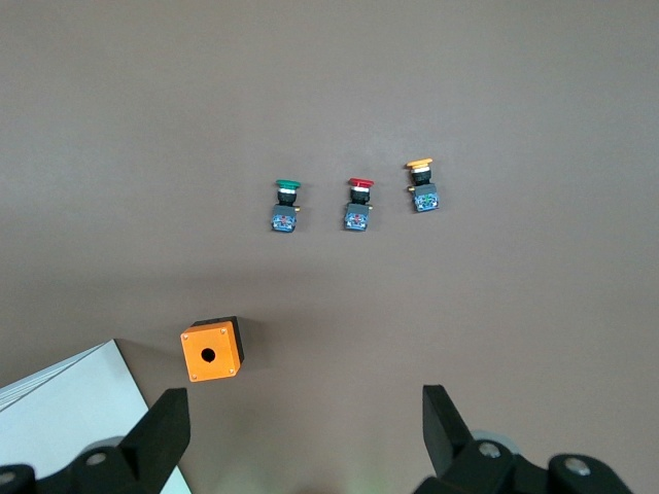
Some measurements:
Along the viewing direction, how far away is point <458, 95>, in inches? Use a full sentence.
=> In this image, the depth of point <458, 95> is roughly 24.0 inches.
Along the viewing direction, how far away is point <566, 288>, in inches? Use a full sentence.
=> In this image, the depth of point <566, 288> is roughly 25.3 inches.
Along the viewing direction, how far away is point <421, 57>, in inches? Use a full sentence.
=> In this image, the depth of point <421, 57> is roughly 23.7 inches.
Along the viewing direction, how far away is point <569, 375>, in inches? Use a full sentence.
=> In this image, the depth of point <569, 375> is roughly 26.0 inches.
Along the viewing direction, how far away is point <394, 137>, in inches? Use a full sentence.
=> In this image, the depth of point <394, 137> is roughly 24.3 inches.
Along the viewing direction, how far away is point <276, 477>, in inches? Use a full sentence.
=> In this image, the depth of point <276, 477> is roughly 27.1 inches.
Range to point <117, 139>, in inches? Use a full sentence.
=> Along the camera's viewing axis, point <117, 139> is 24.5 inches out.
